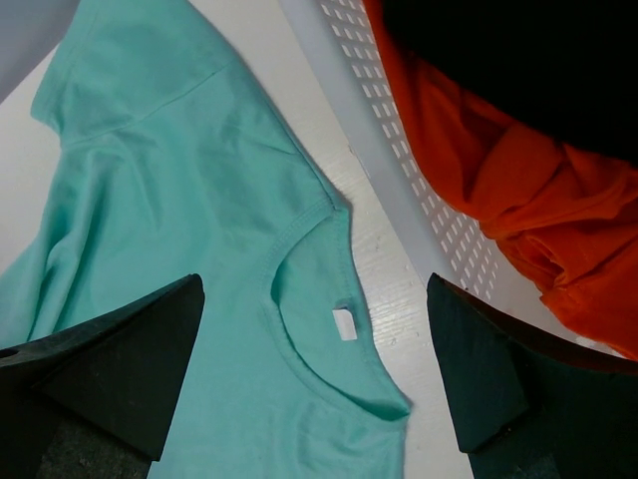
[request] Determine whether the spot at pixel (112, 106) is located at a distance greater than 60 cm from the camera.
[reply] no
